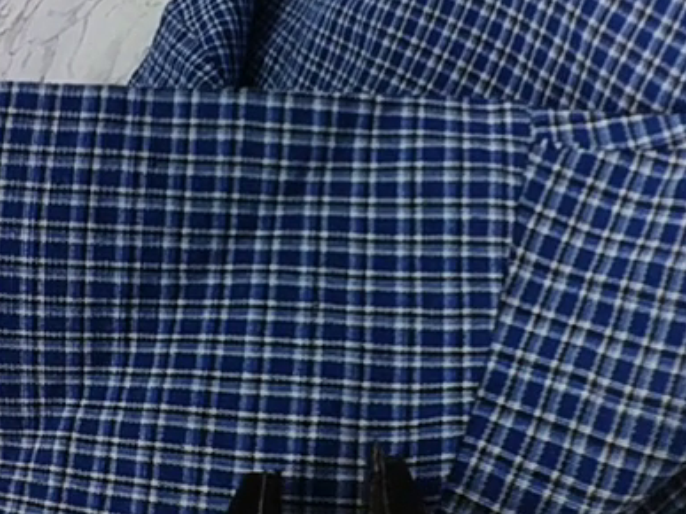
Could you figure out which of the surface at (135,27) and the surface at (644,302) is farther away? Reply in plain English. Of the two, the surface at (135,27) and the surface at (644,302), the farther is the surface at (135,27).
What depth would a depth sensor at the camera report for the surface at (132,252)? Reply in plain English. In this image, the depth of the surface at (132,252) is roughly 12.2 cm.
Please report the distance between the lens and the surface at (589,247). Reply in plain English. The surface at (589,247) is at a depth of 11.8 cm.
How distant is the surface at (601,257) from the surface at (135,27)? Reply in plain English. The vector from the surface at (135,27) to the surface at (601,257) has a length of 29.2 cm.
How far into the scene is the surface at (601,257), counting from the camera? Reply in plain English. Judging by eye, the surface at (601,257) is 11.6 cm from the camera.
